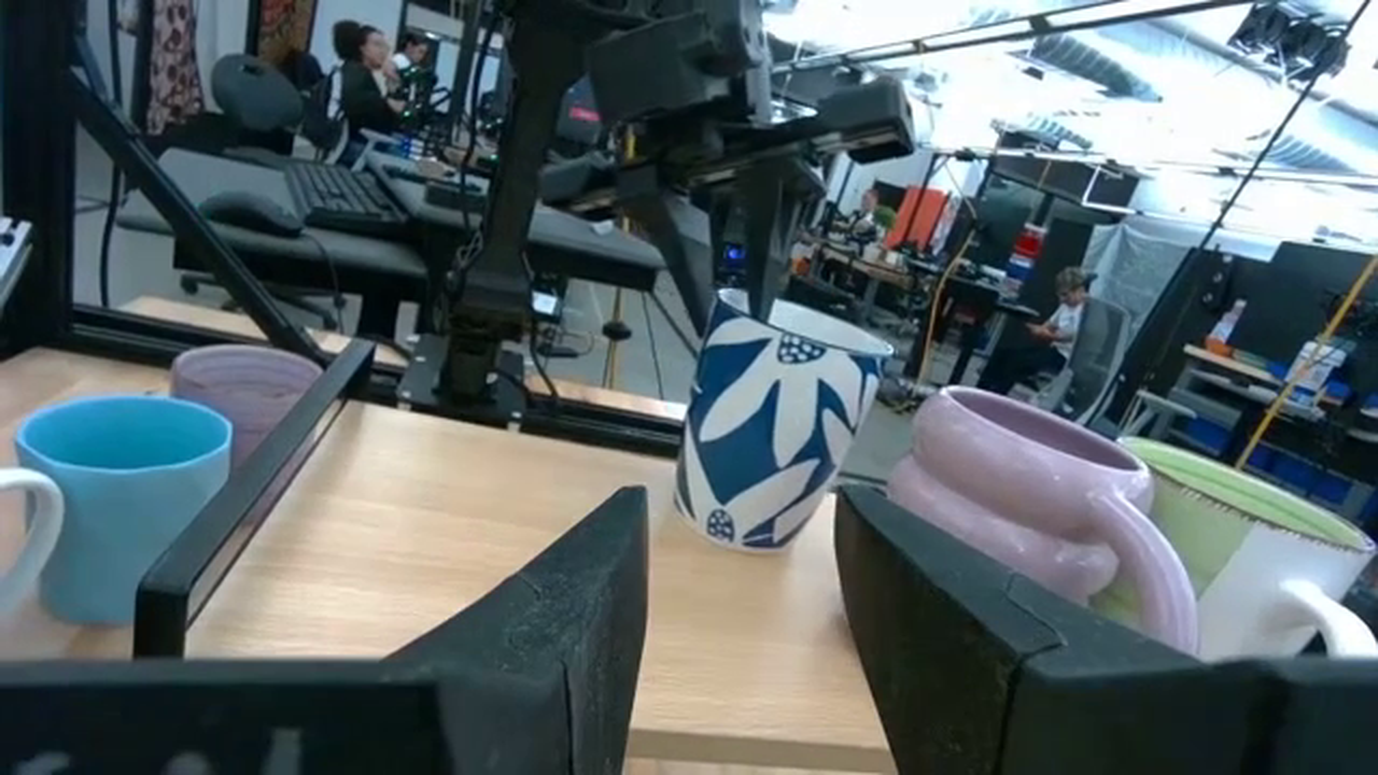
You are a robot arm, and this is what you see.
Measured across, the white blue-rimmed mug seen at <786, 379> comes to 7.5 cm.
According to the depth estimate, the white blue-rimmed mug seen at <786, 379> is 30.0 cm from the camera.
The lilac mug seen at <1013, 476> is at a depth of 23.1 cm.
